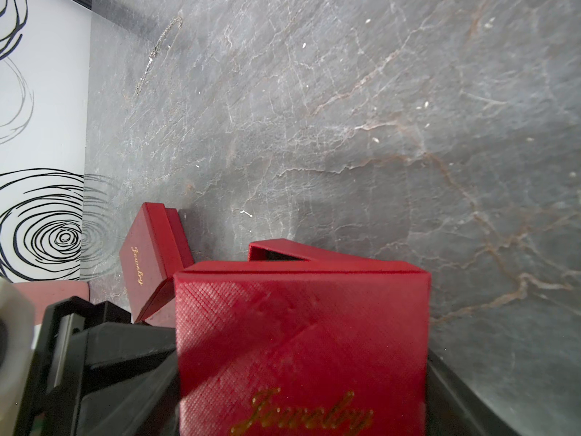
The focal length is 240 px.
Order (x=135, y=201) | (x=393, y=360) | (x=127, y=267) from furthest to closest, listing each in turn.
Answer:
(x=135, y=201)
(x=127, y=267)
(x=393, y=360)

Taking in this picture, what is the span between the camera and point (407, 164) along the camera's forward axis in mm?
122

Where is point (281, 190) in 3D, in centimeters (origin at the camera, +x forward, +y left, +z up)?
(17.9, 0.6, 1.9)

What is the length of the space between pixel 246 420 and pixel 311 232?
101mm

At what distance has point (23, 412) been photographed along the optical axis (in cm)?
11.3

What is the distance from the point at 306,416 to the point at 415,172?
4.24 inches

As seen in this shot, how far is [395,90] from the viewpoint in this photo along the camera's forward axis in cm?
12.7

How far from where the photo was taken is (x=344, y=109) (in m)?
0.147

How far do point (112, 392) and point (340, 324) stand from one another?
0.389 ft

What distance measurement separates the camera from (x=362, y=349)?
0.075 metres

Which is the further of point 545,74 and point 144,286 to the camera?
point 144,286

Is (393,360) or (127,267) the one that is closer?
(393,360)

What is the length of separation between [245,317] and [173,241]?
198 millimetres

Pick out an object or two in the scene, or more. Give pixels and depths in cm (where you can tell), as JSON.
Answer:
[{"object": "red lid", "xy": [299, 340], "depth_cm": 7.7}, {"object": "thin silver necklace", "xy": [152, 55]}]

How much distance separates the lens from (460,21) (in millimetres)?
109

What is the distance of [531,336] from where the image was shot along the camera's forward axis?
91mm

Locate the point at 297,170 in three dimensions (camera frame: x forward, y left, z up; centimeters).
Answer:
(17.0, -0.5, 3.1)

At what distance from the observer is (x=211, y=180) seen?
239 millimetres
